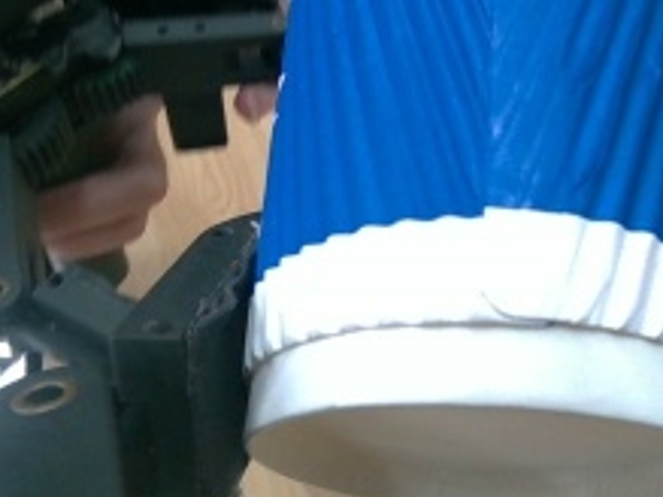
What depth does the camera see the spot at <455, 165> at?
6.2 cm
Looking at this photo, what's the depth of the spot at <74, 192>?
21.4 cm
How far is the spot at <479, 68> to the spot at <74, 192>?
17.7 cm
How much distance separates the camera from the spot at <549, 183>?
6.0 cm
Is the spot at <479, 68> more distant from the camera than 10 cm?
no
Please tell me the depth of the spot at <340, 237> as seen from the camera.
6.6 cm
